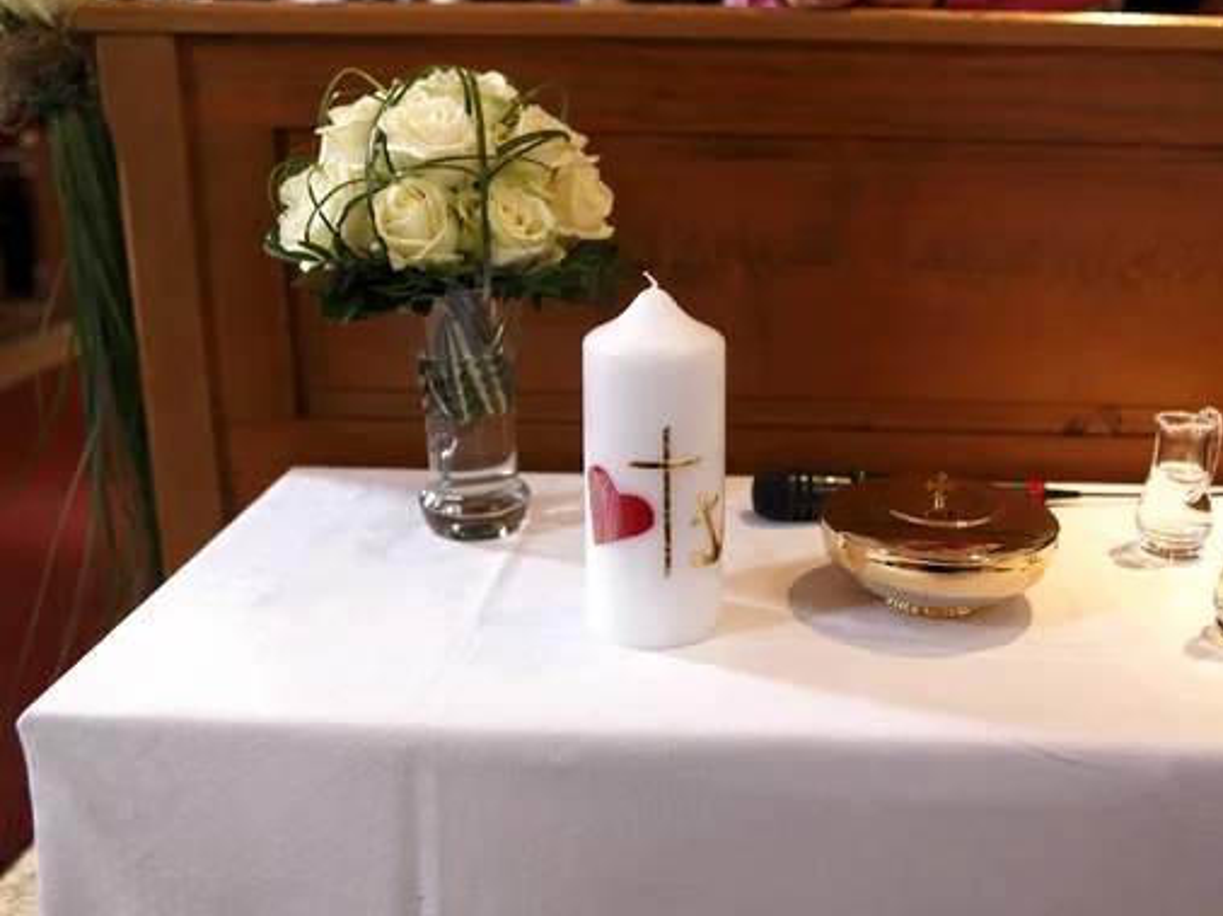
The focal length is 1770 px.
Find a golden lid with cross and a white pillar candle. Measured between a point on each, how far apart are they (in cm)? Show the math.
Golden lid with cross: pixel (939, 540), depth ≈ 108.0 cm
White pillar candle: pixel (653, 477), depth ≈ 103.4 cm
Difference in the image plane ≈ 17.7 cm
Depth difference = 108.0 − 103.4 = 4.6 cm
Distance = √(difference in the image plane² + depth difference²) = √(17.7² + 4.6²) = 18.3 cm
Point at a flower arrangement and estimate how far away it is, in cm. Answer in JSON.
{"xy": [450, 254], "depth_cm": 110.3}
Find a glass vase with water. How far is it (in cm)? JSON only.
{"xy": [472, 416], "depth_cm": 120.0}
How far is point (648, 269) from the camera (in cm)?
137.3
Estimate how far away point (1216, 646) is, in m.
1.070
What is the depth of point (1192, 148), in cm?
132.9
